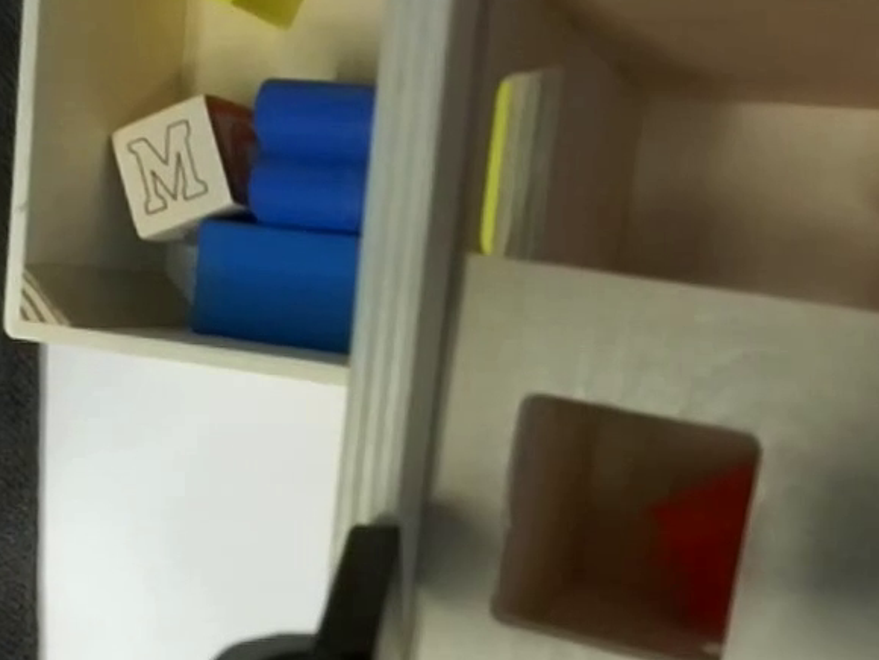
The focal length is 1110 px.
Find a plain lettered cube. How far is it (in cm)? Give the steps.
Pixel: (182, 149)
Opposite edges: (174, 107), (206, 218)
Apparent size = √((206 - 174)² + (218 - 107)²) = 116 px
Actual size ≈ 3.0 cm
Distance from the camera = focal length · actual size / apparent size = 1110 · 3.0 / 116 = 28.7 cm
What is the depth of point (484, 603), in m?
0.164
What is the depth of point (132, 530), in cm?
34.4
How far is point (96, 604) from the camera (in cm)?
35.2
